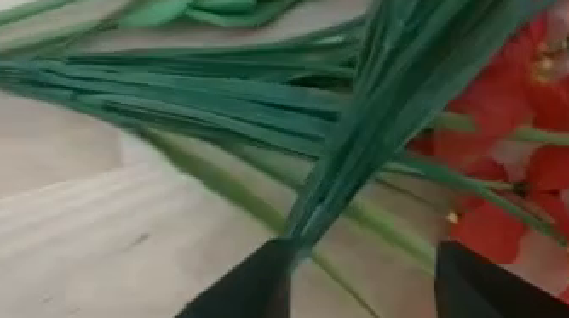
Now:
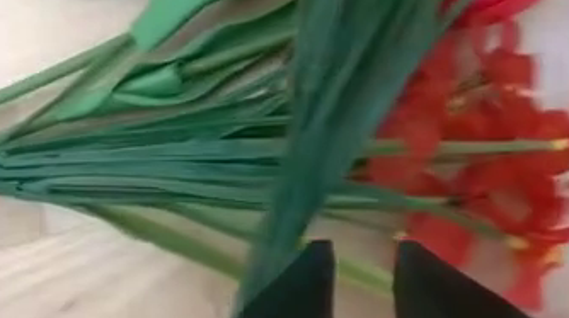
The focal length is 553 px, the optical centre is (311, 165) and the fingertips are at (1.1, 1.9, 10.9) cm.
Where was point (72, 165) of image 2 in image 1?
[130, 85]
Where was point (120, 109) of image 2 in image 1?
[185, 24]
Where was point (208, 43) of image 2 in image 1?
out of view
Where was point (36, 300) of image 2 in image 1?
[107, 232]
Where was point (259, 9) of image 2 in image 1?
out of view
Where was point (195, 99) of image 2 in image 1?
[266, 22]
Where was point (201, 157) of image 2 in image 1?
[263, 99]
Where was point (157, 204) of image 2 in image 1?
[210, 139]
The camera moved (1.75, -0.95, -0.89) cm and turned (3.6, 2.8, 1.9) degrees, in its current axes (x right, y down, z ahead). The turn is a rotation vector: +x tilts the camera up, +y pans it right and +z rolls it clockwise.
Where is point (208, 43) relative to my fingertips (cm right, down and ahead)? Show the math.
Match in image 1: out of view, so can't triangulate
Depth ≈ 16.2 cm
Right of the camera = (x - centre x) × depth / focal length = (208 - 311) × 16.2 / 553 = -3.0 cm
Down from the camera = (y - centre y) × depth / focal length = (43 - 165) × 16.2 / 553 = -3.6 cm
Offset = (right, down, depth) - fingertips = (-3.0, -3.6, 16.2) - (1.1, 1.9, 10.9) = (-4.1, -5.5, 5.3) cm
If I closed now, would that point be between the fingertips? no
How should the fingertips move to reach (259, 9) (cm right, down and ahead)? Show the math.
Match in image 1: out of view, so can't triangulate
Depth ≈ 16.1 cm
Right of the camera = (x - centre x) × depth / focal length = (259 - 311) × 16.1 / 553 = -1.5 cm
Down from the camera = (y - centre y) × depth / focal length = (9 - 165) × 16.1 / 553 = -4.5 cm
Offset = (right, down, depth) - fingertips = (-1.5, -4.5, 16.1) - (1.1, 1.9, 10.9) = (-2.6, -6.4, 5.2) cm
If I closed now, would that point be between the fingertips? no
